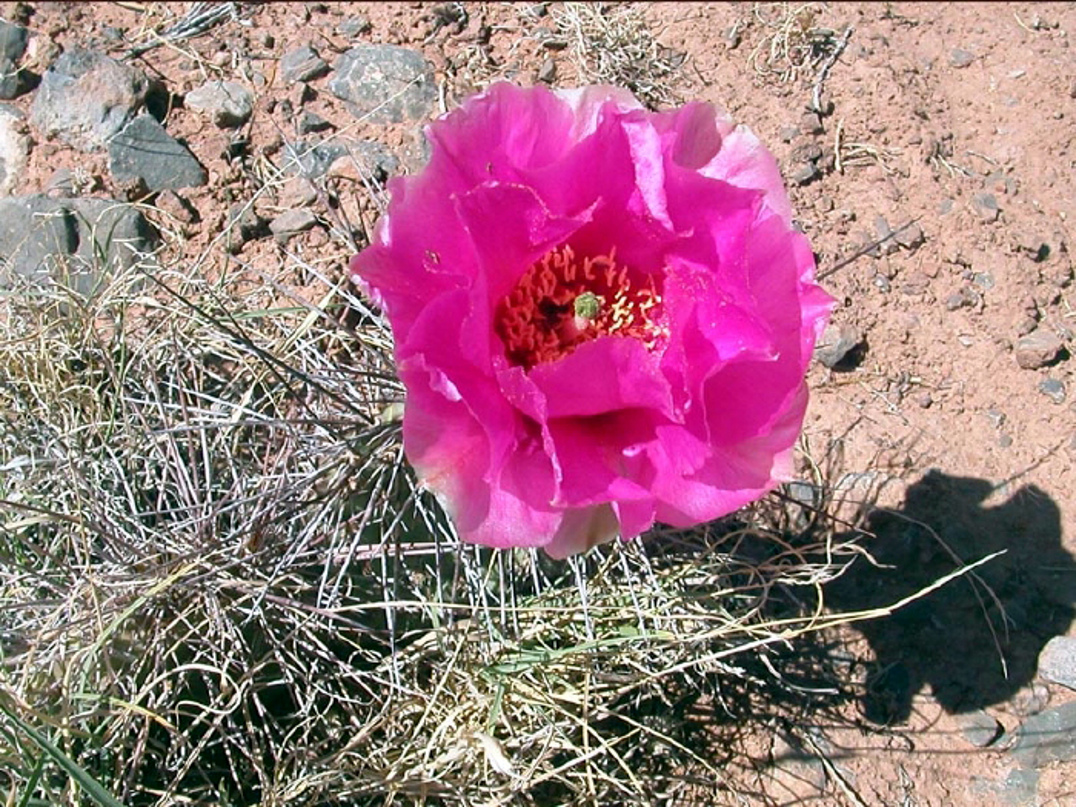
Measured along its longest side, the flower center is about 1 inch.
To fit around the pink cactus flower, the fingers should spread 3 inches.
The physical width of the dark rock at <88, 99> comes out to 1 inch.
